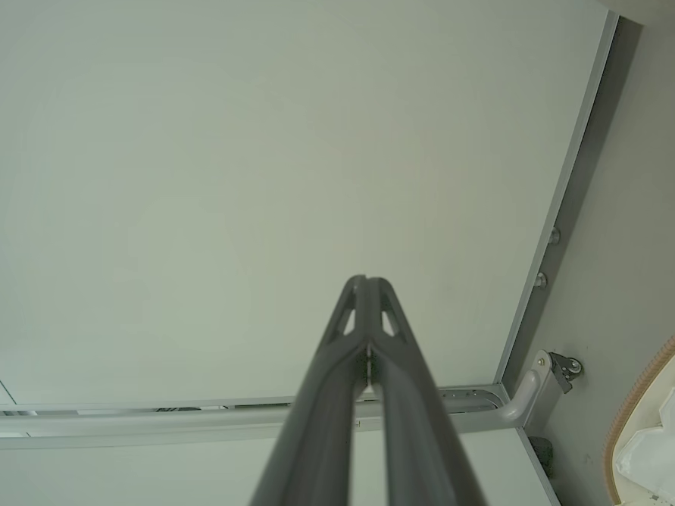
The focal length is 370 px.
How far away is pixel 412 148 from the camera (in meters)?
0.607

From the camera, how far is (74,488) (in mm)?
690

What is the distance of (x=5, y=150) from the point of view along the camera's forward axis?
574 millimetres

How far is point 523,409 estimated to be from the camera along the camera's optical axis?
0.749 m

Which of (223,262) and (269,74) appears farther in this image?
(223,262)

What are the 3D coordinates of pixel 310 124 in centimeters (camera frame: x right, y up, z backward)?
(-4.0, 20.2, -58.5)

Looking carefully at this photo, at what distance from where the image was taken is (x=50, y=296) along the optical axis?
70.9 cm

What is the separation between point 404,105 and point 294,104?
0.557ft

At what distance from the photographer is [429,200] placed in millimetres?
654

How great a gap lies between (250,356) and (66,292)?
370 millimetres

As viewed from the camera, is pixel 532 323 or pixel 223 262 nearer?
pixel 223 262

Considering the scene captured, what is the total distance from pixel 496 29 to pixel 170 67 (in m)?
0.473

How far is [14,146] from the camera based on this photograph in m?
0.572

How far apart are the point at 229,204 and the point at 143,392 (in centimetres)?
52.9

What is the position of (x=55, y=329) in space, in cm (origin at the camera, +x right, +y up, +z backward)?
(-55.9, -15.3, -74.9)

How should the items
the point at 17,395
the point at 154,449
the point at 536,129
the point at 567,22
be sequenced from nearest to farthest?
the point at 567,22, the point at 536,129, the point at 154,449, the point at 17,395

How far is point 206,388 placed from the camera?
86.6 cm

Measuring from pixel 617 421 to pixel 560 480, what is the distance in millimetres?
462

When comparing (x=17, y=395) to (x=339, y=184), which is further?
(x=17, y=395)

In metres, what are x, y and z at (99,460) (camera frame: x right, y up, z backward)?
(-0.468, -0.411, -0.735)

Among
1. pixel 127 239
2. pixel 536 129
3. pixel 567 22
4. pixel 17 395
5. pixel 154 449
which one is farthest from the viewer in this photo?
pixel 17 395

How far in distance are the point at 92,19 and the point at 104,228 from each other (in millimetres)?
317

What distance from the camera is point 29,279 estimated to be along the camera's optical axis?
0.688 m
